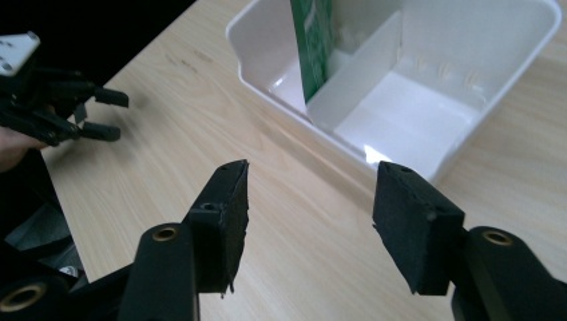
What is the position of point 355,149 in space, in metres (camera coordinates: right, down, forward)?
(0.068, -0.011, 0.275)

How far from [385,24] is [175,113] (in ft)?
0.93

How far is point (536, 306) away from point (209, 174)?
12.12 inches

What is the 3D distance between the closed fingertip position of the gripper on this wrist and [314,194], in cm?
16.4

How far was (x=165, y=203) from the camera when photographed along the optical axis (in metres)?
0.33

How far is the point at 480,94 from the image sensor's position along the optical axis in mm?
253

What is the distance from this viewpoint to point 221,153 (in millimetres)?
336

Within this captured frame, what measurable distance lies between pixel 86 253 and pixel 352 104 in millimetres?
344

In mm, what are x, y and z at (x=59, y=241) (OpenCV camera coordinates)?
(-933, 339, 1203)

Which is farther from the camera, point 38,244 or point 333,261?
point 38,244

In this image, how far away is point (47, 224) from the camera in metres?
1.32

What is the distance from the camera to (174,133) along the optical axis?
381 mm

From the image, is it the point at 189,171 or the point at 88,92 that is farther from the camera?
the point at 88,92

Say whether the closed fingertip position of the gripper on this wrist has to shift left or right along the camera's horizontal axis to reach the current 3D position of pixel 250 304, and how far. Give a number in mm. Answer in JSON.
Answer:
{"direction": "left", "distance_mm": 36}

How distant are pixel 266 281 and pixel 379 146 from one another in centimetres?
15.8

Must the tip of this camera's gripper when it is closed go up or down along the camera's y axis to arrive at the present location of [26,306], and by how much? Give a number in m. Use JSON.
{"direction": "down", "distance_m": 0.019}

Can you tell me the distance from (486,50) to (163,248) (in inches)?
10.88

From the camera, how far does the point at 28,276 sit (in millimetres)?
463

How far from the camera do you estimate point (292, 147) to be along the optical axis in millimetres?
306

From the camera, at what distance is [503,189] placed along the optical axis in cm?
22.0

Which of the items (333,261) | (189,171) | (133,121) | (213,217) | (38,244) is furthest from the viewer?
(38,244)

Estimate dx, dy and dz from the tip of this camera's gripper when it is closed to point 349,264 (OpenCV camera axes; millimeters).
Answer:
(45, 77, 122)

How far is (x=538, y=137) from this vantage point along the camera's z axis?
22.8cm

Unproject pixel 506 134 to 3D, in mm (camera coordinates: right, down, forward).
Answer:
(183, -21, 237)

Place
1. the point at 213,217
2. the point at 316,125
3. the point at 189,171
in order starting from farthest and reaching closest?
1. the point at 189,171
2. the point at 316,125
3. the point at 213,217

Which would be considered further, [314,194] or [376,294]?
[314,194]

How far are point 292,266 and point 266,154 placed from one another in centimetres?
11.9
